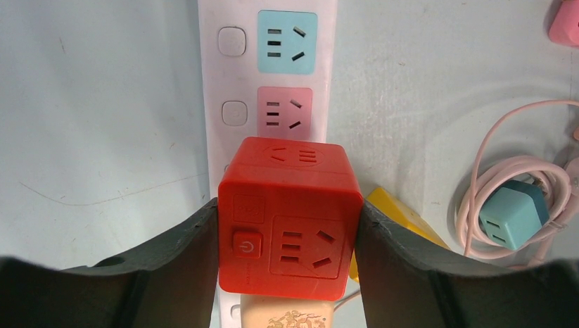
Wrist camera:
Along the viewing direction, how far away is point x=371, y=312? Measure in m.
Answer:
0.11 metres.
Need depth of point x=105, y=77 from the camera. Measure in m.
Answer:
0.20 metres.
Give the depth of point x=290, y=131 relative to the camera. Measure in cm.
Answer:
19 centimetres.
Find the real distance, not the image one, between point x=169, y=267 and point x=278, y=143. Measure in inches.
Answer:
4 inches.
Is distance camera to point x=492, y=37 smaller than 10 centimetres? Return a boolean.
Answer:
False
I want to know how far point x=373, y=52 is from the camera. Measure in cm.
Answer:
21 centimetres.
